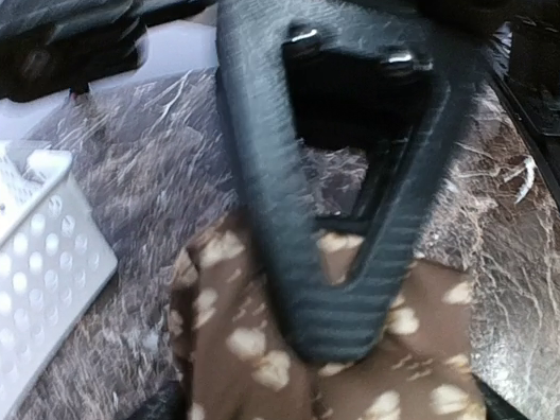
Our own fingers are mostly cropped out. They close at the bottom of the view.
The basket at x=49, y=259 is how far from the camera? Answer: 16.5 cm.
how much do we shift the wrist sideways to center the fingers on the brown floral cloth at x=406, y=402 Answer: Right by 1.3 cm.
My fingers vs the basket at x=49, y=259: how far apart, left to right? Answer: Left by 15.1 cm.
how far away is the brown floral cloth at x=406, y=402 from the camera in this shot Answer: 5.5 cm.
